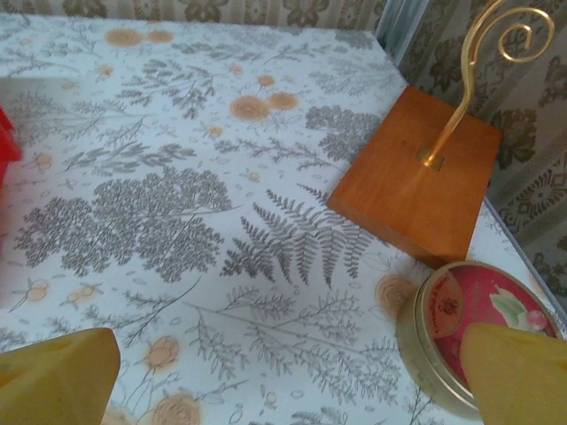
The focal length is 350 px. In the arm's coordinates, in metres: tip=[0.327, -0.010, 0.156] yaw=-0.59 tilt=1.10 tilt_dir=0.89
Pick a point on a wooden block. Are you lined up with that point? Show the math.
Wooden block: pixel (421, 172)
Going straight down, the gripper lands at: (252, 416)
Error right in the picture ≈ 0.152 m
Error up in the picture ≈ 0.201 m
Picture right, in the arm's axes = (cos(yaw), sin(yaw)) = (cos(-0.59), sin(-0.59)) = (0.831, -0.556)
Picture up, in the arm's axes = (-sin(yaw), cos(yaw)) = (0.556, 0.831)
Move = error right × picture right + error up × picture up = 0.152 × (0.831, -0.556) + 0.201 × (0.556, 0.831) = (0.238, 0.083) m
Goal = tip + move = (0.327, -0.010) + (0.238, 0.083) = (0.565, 0.073) m
Length of the move = √(0.238² + 0.083²) = 0.252 m
Lined up (within 0.02 m)? 0.252 ≥ 0.02, so no
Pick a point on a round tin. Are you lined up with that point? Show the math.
Round tin: pixel (446, 332)
Going straight down, the gripper lands at: (252, 416)
Error right in the picture ≈ 0.117 m
Error up in the picture ≈ 0.041 m
Picture right, in the arm's axes = (cos(yaw), sin(yaw)) = (cos(-0.59), sin(-0.59)) = (0.831, -0.556)
Picture up, in the arm's axes = (-sin(yaw), cos(yaw)) = (0.556, 0.831)
Move = error right × picture right + error up × picture up = 0.117 × (0.831, -0.556) + 0.041 × (0.556, 0.831) = (0.120, -0.031) m
Goal = tip + move = (0.327, -0.010) + (0.120, -0.031) = (0.447, -0.041) m
Length of the move = √(0.120² + (-0.031)²) = 0.124 m
Lined up (within 0.02 m)? 0.124 ≥ 0.02, so no
